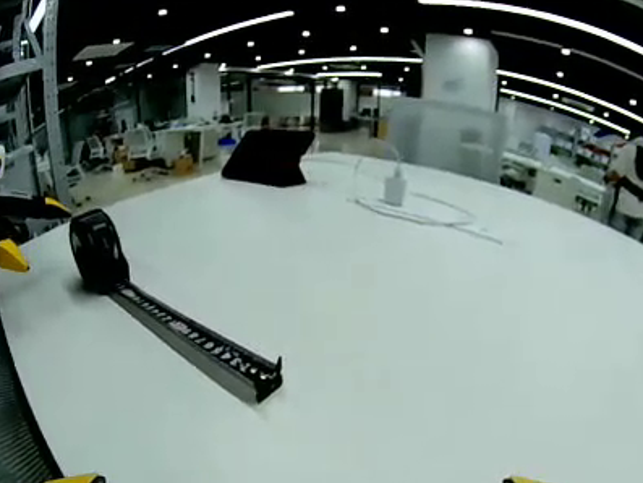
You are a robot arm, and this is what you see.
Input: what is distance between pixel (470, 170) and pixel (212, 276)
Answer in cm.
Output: I get 111.8 centimetres.
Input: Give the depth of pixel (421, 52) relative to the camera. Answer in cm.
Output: Approximately 497.7 centimetres.
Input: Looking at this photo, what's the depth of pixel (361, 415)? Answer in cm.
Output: It's 19.1 centimetres away.
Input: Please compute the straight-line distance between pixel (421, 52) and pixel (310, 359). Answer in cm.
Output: I get 602.9 centimetres.
